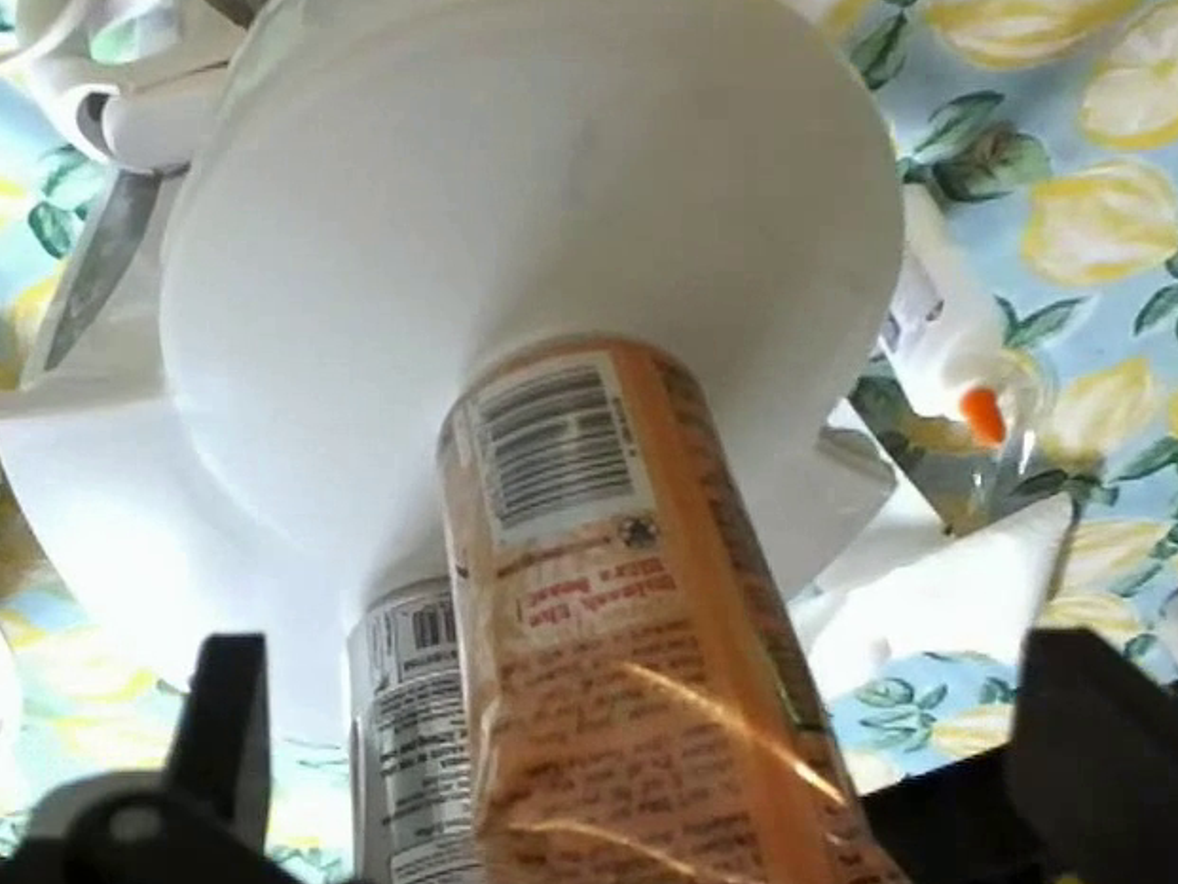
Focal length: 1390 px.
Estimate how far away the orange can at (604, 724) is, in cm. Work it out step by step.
Physical size ≈ 5.8 cm
Edges: (472, 785), (793, 638)
Size in pixels = √((793 − 472)² + (785 − 638)²) = 353 px
Distance = focal length × physical size / size in pixels = 1390 × 5.8 / 353 = 22.8 cm
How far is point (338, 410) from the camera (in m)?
0.29
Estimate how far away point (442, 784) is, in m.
0.30
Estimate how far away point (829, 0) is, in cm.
56.9
